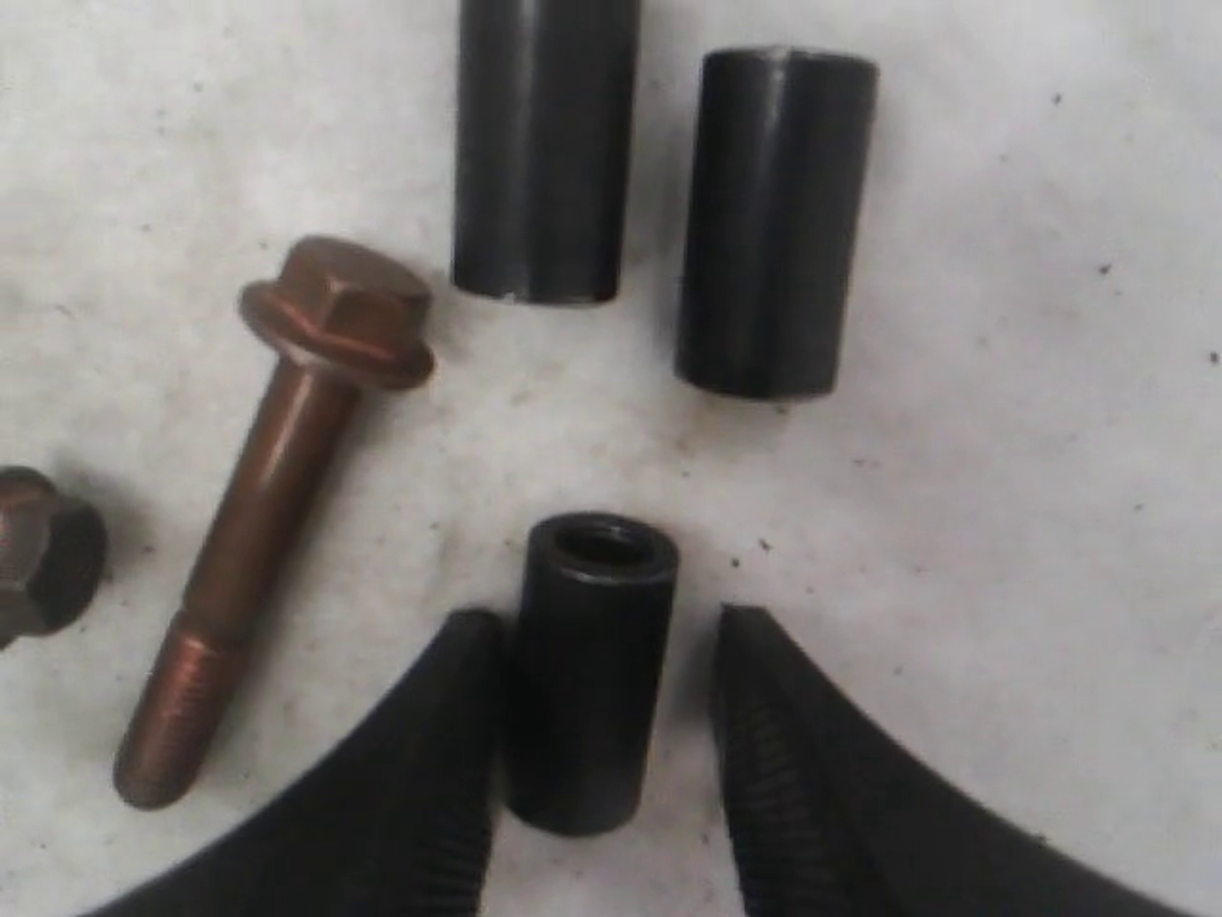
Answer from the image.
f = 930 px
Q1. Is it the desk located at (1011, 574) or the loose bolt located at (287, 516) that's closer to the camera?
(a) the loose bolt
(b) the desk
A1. a

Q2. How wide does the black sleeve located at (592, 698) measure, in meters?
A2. 0.017m

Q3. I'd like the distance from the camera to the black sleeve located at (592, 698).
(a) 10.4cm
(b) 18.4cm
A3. a

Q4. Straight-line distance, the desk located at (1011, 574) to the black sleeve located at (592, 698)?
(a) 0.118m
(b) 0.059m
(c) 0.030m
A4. b

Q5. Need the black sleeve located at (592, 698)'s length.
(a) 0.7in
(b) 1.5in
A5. b

